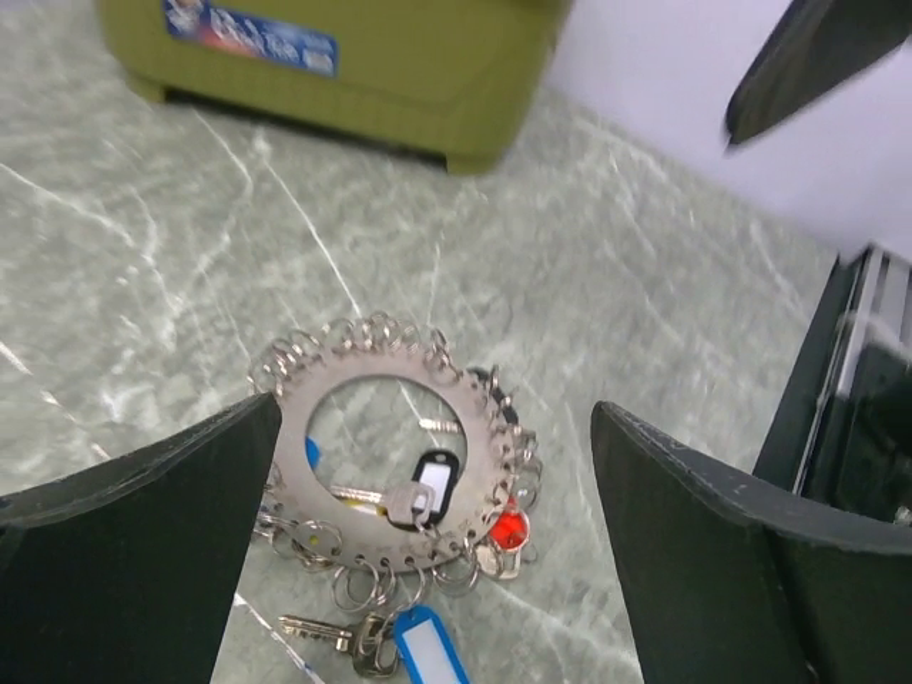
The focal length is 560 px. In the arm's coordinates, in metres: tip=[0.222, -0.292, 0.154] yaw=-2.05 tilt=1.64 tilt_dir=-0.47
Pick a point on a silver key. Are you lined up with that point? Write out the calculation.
Silver key: pixel (406, 502)
Going straight down, the gripper lands at: (365, 595)
Gap right in the picture ≈ 0.015 m
Gap up in the picture ≈ 0.046 m
Picture right, in the arm's axes = (cos(yaw), sin(yaw)) = (cos(-2.05), sin(-2.05)) = (-0.461, -0.887)
Picture up, in the arm's axes = (-sin(yaw), cos(yaw)) = (0.887, -0.461)
Move = gap right * picture right + gap up * picture up = 0.015 * (-0.461, -0.887) + 0.046 * (0.887, -0.461) = (0.034, -0.035) m
New position = tip + move = (0.222, -0.292) + (0.034, -0.035) = (0.256, -0.327) m
Distance to move = sqrt(0.034^2 + (-0.035)^2) = 0.049 m
Lined up (within 0.02 m)? 0.049 >= 0.02, so no
